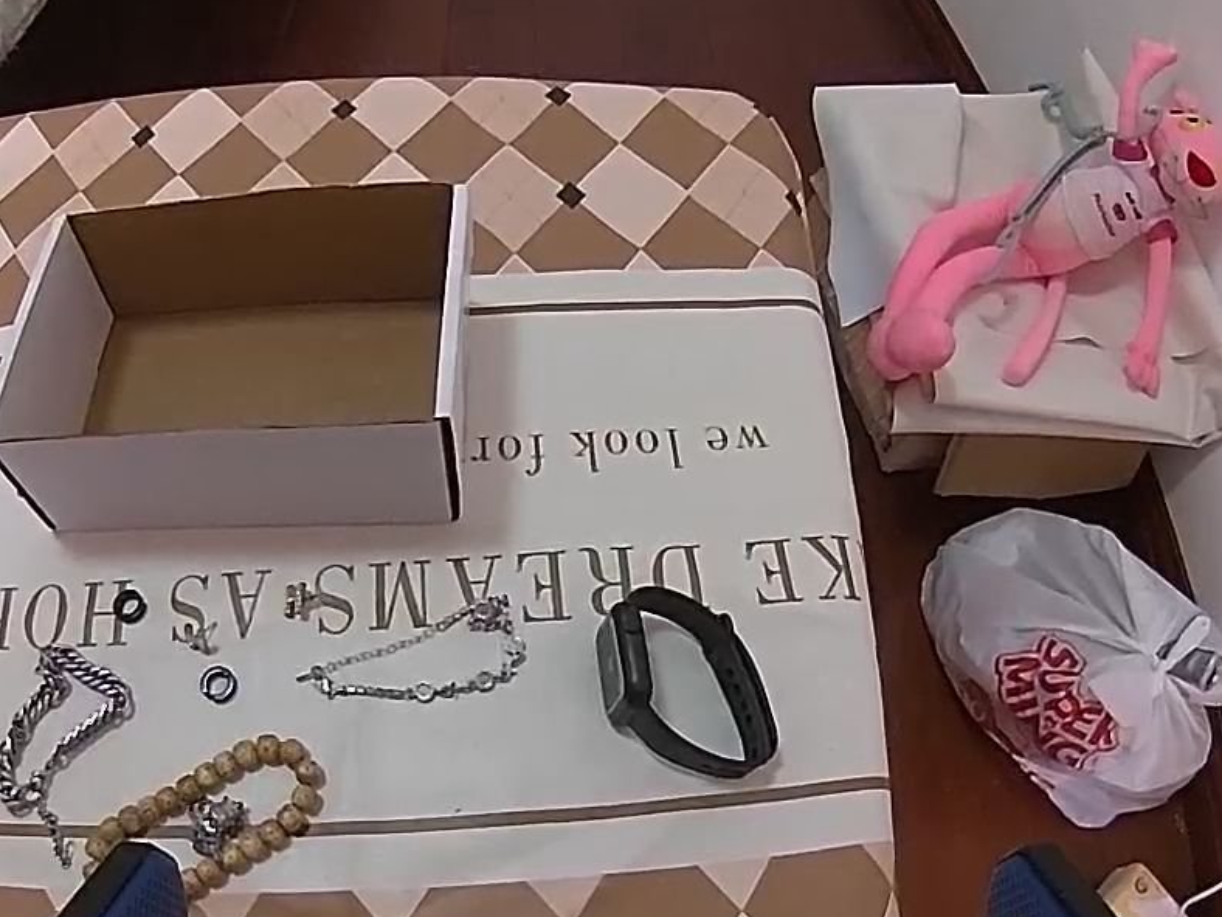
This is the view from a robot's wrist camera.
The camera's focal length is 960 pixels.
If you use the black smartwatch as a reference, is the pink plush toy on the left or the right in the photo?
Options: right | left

right

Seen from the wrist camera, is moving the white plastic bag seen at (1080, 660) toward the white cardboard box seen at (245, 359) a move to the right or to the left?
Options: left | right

left

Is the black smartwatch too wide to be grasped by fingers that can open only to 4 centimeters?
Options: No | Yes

Yes

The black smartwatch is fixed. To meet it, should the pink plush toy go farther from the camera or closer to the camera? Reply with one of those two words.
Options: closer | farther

closer

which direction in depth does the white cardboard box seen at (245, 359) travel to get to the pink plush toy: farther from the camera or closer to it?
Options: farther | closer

farther

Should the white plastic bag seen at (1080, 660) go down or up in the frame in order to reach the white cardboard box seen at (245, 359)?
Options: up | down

up

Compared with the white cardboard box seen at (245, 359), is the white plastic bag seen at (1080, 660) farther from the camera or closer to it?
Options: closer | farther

farther

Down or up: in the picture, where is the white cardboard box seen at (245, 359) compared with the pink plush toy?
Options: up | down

down

